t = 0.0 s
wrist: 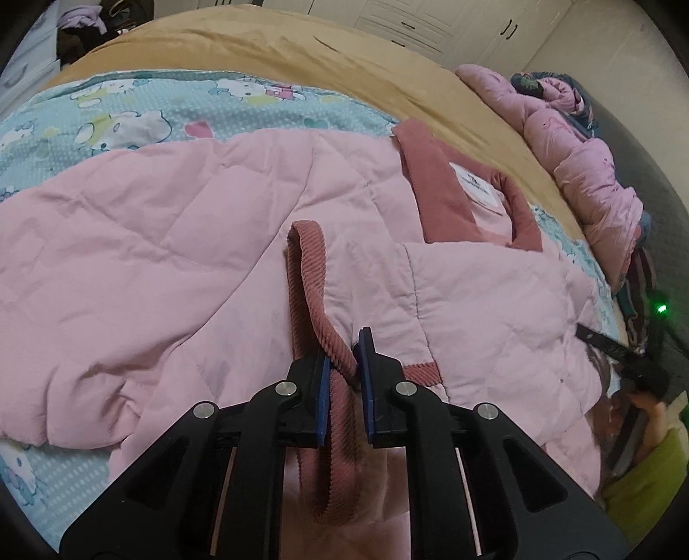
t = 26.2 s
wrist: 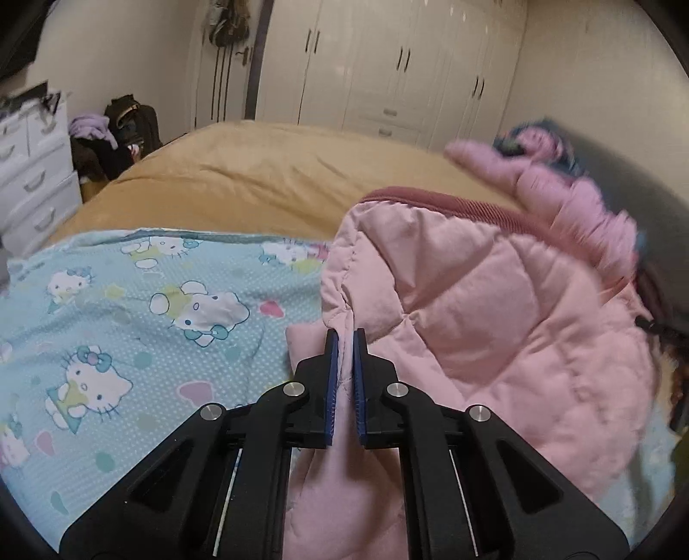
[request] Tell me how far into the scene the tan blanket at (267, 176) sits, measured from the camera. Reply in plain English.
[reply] Roughly 61.4 centimeters from the viewpoint.
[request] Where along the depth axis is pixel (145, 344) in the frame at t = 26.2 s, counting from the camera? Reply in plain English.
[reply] Estimated at 22.0 centimeters.
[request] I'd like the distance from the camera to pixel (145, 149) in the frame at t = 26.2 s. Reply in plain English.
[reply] 122.4 centimeters, roughly.
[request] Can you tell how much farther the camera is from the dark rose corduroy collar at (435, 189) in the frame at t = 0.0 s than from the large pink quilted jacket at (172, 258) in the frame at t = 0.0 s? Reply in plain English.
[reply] Just about 9.4 centimeters.
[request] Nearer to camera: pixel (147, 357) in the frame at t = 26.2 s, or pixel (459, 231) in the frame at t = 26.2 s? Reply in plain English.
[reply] Pixel (459, 231) in the frame at t = 26.2 s, by the look of it.
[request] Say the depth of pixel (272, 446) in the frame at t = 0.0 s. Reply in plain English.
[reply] Pixel (272, 446) in the frame at t = 0.0 s sits about 5.3 centimeters away.
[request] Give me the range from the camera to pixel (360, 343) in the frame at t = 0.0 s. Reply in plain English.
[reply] Roughly 10.3 centimeters.
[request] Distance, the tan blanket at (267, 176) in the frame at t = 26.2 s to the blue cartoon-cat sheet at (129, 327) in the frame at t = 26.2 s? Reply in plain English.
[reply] Best guess: 49.8 centimeters.
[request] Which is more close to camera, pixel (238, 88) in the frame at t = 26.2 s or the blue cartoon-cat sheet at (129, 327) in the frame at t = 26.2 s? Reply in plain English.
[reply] It's the blue cartoon-cat sheet at (129, 327) in the frame at t = 26.2 s.
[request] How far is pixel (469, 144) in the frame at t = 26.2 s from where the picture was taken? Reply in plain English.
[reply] Looks like 126.4 centimeters.
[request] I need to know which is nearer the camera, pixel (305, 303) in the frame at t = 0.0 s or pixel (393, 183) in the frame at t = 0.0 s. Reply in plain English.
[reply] Pixel (305, 303) in the frame at t = 0.0 s.
